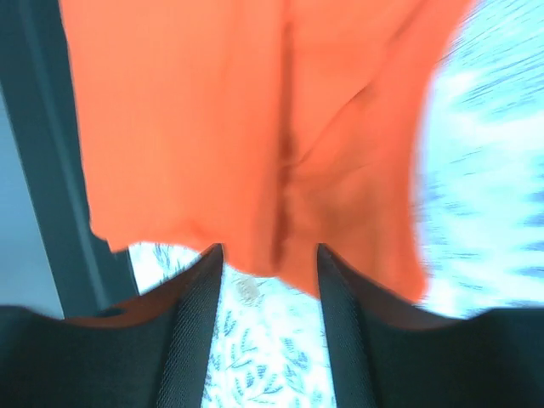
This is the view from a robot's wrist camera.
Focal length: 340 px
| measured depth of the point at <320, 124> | 19.2 centimetres. |
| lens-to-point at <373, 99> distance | 17.8 centimetres. |
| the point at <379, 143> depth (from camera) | 18.3 centimetres. |
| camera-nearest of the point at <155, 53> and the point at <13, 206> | The point at <155, 53>. |
